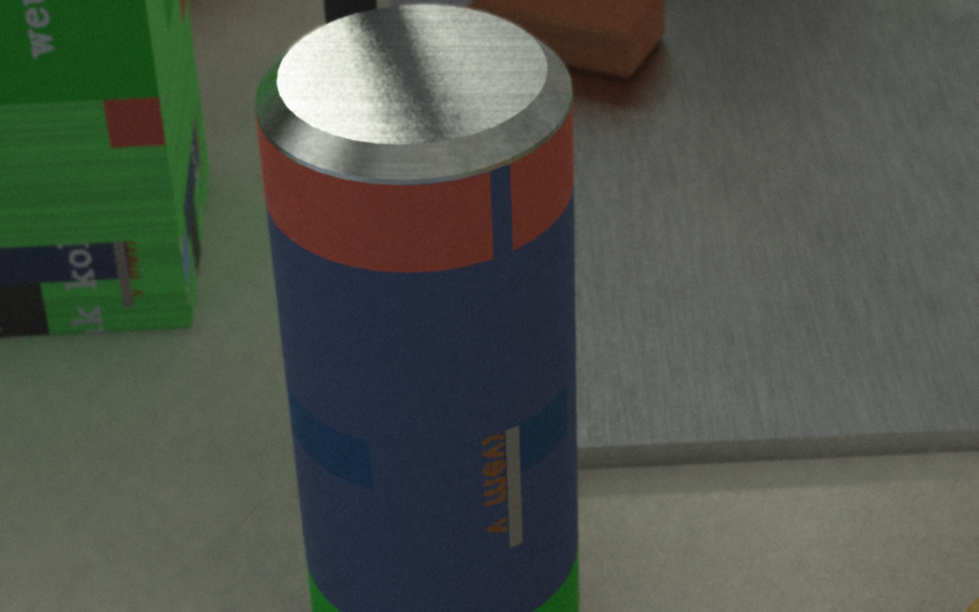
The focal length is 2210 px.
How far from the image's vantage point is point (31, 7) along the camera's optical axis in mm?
480

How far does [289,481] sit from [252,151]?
13.7cm

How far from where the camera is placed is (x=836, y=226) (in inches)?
21.62

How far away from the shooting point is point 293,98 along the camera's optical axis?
36.2 centimetres

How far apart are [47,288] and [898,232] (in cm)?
20.7

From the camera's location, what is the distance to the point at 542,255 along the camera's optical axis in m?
0.37

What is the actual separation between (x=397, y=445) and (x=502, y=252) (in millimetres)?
42

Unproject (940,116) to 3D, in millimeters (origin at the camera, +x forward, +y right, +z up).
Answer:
(588, 120, 50)

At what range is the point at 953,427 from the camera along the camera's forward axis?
0.49 m

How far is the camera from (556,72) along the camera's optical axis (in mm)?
369

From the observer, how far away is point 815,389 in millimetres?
498

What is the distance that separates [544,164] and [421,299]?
0.098 ft

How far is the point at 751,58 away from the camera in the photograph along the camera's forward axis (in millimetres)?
615

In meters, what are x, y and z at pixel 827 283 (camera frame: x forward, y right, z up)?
(0.530, 0.081, 0.005)

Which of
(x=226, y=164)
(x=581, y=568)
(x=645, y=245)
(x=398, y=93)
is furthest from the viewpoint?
(x=226, y=164)

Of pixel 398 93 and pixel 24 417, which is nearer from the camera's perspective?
pixel 398 93

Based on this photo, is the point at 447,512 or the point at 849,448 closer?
the point at 447,512
